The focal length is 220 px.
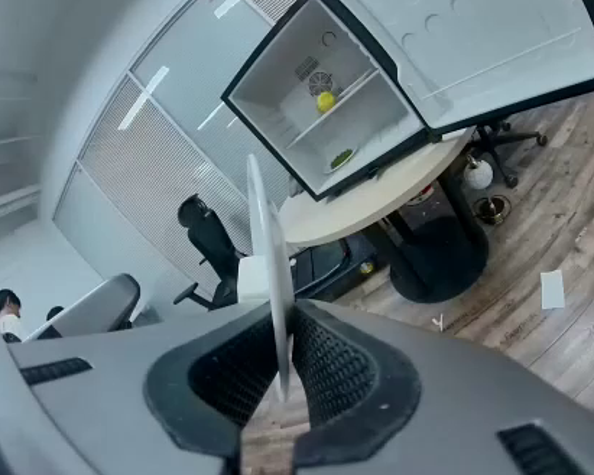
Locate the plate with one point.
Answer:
[265,249]

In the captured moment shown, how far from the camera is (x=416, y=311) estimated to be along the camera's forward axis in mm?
998

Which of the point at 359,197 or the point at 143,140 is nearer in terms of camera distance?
the point at 359,197

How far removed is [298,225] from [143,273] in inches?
91.88

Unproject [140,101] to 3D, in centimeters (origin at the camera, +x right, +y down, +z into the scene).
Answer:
(-134.6, -110.9, 137.1)

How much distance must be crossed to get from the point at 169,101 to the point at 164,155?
0.460 m

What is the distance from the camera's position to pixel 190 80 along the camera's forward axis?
51.48 inches

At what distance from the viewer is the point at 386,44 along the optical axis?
12.03 inches

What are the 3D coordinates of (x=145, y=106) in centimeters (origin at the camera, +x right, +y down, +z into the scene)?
(-130.1, -106.9, 139.1)

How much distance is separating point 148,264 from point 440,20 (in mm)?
2796

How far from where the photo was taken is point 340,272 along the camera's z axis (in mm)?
1408

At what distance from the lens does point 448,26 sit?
0.696ft

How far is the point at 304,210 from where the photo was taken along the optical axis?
83.7cm

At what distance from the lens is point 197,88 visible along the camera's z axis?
1.343 meters

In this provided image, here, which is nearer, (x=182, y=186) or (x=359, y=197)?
(x=359, y=197)

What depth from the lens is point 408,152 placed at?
1.746 feet

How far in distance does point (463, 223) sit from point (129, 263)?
3.027 metres

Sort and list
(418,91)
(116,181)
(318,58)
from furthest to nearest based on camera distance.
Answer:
1. (116,181)
2. (318,58)
3. (418,91)
